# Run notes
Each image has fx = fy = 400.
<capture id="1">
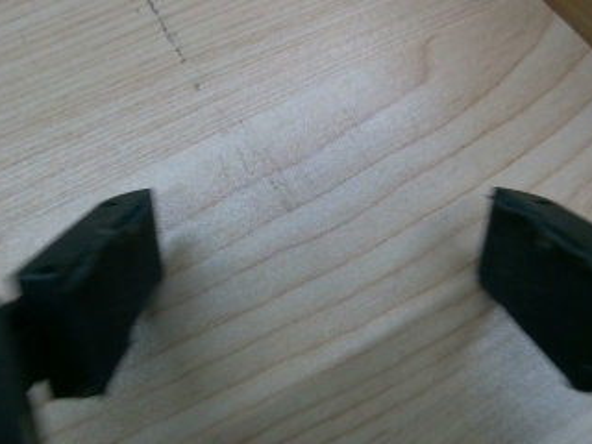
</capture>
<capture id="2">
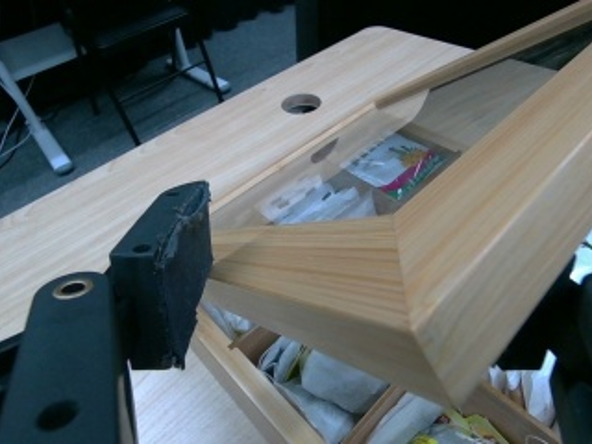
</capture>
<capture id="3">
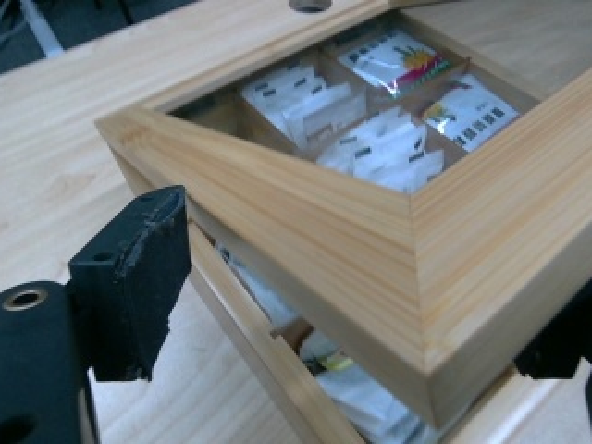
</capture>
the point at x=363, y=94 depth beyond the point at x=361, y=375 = 76 millimetres
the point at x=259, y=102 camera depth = 254 millimetres
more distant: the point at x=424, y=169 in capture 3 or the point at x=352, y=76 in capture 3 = The point at x=352, y=76 in capture 3
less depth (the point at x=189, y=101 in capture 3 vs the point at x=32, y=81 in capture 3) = The point at x=189, y=101 in capture 3
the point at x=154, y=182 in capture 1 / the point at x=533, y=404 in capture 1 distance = 107 millimetres
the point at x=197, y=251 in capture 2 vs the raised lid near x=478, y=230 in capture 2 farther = The point at x=197, y=251 in capture 2
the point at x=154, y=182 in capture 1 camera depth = 107 millimetres
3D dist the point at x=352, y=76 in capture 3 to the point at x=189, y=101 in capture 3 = 103 millimetres
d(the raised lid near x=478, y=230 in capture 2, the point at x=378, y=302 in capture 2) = 21 millimetres
